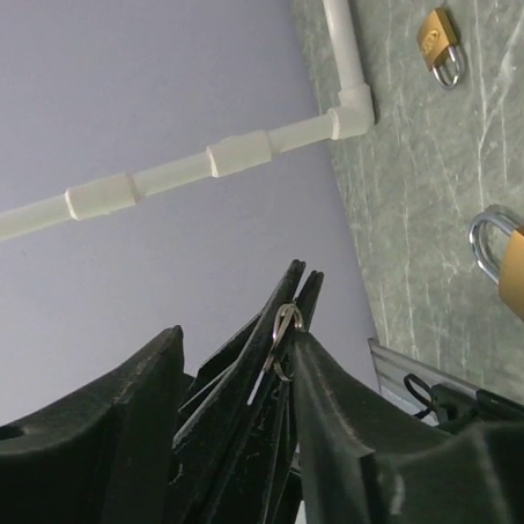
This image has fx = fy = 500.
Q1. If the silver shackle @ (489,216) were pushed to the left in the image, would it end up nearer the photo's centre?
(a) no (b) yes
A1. (b) yes

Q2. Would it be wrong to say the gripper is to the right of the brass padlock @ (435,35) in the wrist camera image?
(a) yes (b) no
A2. (a) yes

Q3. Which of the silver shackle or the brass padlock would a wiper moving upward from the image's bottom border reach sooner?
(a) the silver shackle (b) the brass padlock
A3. (a) the silver shackle

